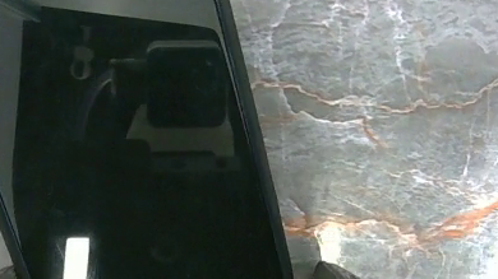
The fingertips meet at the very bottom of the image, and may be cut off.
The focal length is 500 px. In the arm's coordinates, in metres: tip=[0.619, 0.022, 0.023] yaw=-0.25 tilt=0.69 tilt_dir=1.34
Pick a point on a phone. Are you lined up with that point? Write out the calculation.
Phone: at (81, 26)
Going straight down, the gripper lands at: (169, 274)
Gap right in the image ≈ -0.022 m
Gap up in the image ≈ 0.070 m
Image right, in the arm's axes = (cos(yaw), sin(yaw)) = (cos(-0.25), sin(-0.25)) = (0.969, -0.247)
Image up, in the arm's axes = (-sin(yaw), cos(yaw)) = (0.247, 0.969)
Move = gap right × image right + gap up × image up = -0.022 × (0.969, -0.247) + 0.070 × (0.247, 0.969) = (-0.004, 0.073) m
New position = tip + move = (0.619, 0.022) + (-0.004, 0.073) = (0.615, 0.095) m
Length of the move = √((-0.004)² + 0.073²) = 0.073 m
Lined up (within 0.02 m)? 0.073 ≥ 0.02, so no
